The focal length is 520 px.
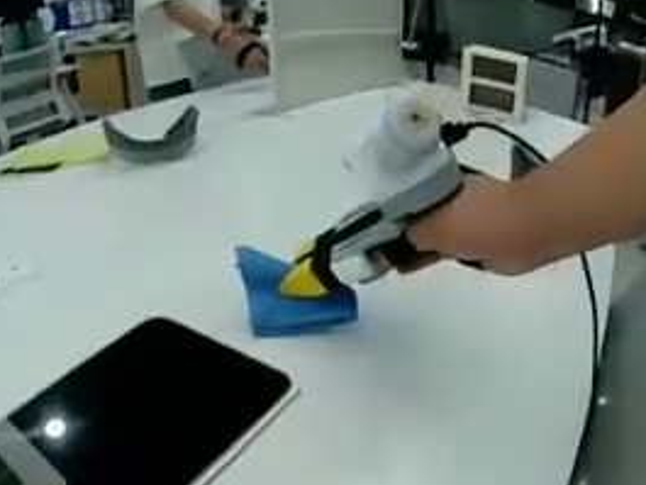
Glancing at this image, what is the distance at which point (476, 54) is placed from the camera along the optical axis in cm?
139.6

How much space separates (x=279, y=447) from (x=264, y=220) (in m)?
0.371

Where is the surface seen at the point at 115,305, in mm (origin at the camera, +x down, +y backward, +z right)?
(58, -476, -202)

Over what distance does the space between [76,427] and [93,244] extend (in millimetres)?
319

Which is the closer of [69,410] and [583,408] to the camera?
[69,410]

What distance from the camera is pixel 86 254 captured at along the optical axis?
1.872 ft

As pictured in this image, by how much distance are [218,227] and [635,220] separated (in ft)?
1.576

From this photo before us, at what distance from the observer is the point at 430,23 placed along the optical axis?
2155 millimetres

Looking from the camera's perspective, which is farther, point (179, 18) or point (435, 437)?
point (179, 18)

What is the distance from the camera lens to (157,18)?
4.840 feet

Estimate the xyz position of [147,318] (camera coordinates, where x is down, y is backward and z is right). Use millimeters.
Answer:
(68, -459, -163)

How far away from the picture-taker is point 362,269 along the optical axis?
0.398 metres

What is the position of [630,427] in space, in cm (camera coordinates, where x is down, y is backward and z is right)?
(12.4, -34.6, 25.5)

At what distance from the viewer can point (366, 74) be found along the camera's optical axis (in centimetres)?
153.7

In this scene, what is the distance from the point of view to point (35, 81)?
2684 millimetres

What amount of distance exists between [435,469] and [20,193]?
777 mm

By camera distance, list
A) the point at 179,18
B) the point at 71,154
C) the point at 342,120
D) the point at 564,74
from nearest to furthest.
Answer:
the point at 71,154 → the point at 342,120 → the point at 179,18 → the point at 564,74

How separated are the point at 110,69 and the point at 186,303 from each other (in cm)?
432.6

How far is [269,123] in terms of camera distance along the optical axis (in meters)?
1.129

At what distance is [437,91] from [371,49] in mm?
299

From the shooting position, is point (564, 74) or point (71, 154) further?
point (564, 74)

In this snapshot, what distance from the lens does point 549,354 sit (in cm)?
45.1

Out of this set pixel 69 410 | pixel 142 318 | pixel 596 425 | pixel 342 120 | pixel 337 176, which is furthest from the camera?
pixel 342 120
